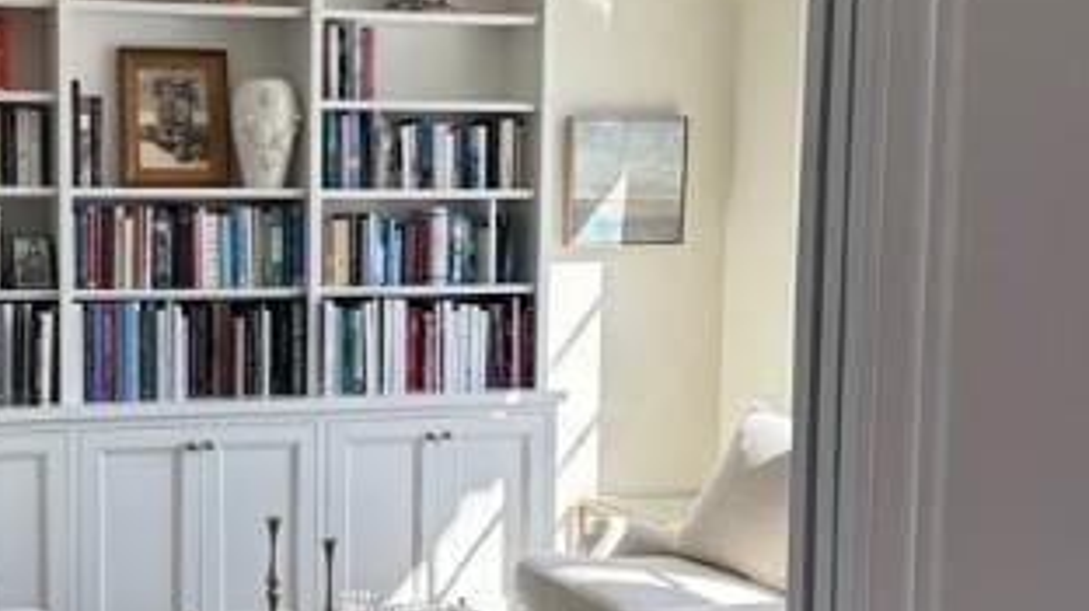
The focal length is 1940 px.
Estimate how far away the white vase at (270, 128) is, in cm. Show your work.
Edges: (266, 76), (266, 193)
Real size ≈ 34.8 cm
Size in the image = 193 − 76 = 117 px
Distance = focal length × real size ÷ size in the image = 1940 × 34.8 ÷ 117 = 577.0 cm
